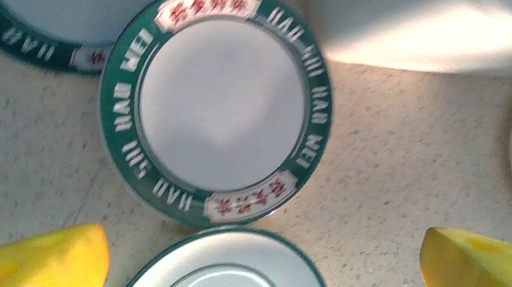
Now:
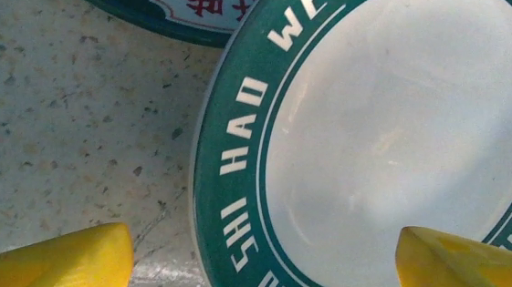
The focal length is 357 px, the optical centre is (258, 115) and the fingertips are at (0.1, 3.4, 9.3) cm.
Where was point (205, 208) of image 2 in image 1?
[112, 148]
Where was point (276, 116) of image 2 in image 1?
[140, 100]
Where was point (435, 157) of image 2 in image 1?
[243, 106]
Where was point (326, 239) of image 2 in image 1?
[191, 159]
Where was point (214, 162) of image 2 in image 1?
[111, 126]
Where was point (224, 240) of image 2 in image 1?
[127, 163]
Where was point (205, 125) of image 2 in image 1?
[101, 109]
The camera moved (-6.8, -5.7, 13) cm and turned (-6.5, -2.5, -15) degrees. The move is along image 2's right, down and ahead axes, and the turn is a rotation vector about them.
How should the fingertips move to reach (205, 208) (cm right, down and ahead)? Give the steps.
Match in image 1: (112, 148)
Lens distortion: small
Corrected for the turn = (112, 148) rotated by (6.5, 2.5, 15) degrees = (131, 71)
Disparity in y = 71 - 208 = -137 px
Pixels from centre = 71 - 115 = -44 px
Depth = (focal length * move down - pixels from centre * move ahead) / disparity = (357 * (-5.7) - (-44) * 13) / (-137) = (-2034.9 - (-572)) / (-137) = -1462.9 / (-137) = 10.7 cm
Right of the camera = (x - centre x) * depth / focal length = (205 - 258) * 10.7 / 357 = -1.6 cm
Down from the camera = (y - centre y) * depth / focal length = (208 - 115) * 10.7 / 357 = 2.8 cm
Offset = (right, down, depth) - fingertips = (-1.6, 2.8, 10.7) - (0.1, 3.4, 9.3) = (-1.7, -0.6, 1.4) cm
Between the fingers? maybe
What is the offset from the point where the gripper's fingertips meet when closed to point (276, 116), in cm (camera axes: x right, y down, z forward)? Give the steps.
Match in image 1: (140, 100)
Lens distortion: small
Corrected for the turn = (140, 100) rotated by (6.5, 2.5, 15) degrees = (168, 32)
Disparity in x = 168 - 276 = -108 px
Pixels from centre = 168 - 258 = -90 px
Depth = (focal length * move right - pixels from centre * move ahead) / disparity = (357 * (-6.8) - (-90) * 13) / (-108) = (-2427.6 - (-1170)) / (-108) = -1257.6 / (-108) = 11.6 cm
Right of the camera = (x - centre x) * depth / focal length = (276 - 258) * 11.6 / 357 = 0.6 cm
Down from the camera = (y - centre y) * depth / focal length = (116 - 115) * 11.6 / 357 = 0.0 cm
Offset = (right, down, depth) - fingertips = (0.6, 0.0, 11.6) - (0.1, 3.4, 9.3) = (0.5, -3.4, 2.3) cm
Between the fingers? no
